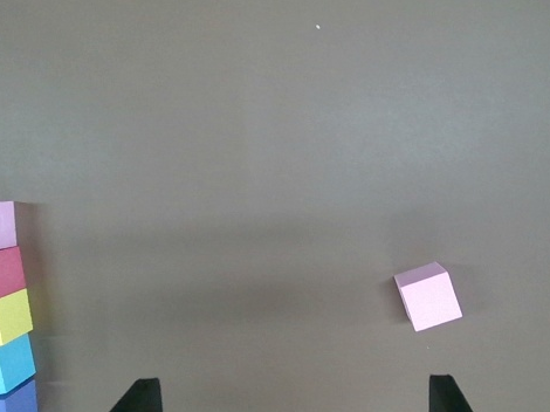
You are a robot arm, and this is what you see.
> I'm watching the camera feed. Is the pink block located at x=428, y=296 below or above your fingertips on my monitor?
above
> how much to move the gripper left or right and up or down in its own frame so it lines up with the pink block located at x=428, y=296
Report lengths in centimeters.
right: 14.0 cm, then down: 7.9 cm
